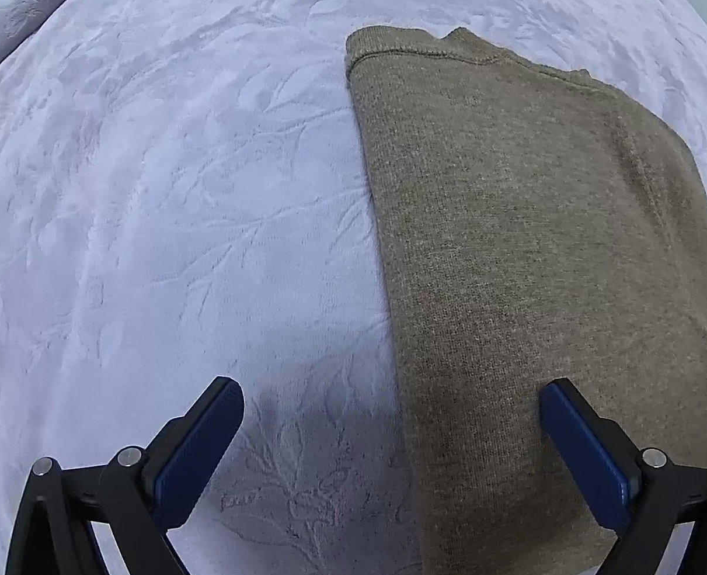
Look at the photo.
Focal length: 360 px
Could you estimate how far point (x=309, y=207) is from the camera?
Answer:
It's 0.168 meters away.
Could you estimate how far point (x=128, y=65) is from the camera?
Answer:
It's 0.184 meters away.
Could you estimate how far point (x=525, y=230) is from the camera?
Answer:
It's 0.129 meters away.
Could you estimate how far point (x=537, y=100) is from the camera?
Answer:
It's 0.154 meters away.
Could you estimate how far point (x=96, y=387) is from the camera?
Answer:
It's 0.150 meters away.
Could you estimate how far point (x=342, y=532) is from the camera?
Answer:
It's 0.133 meters away.
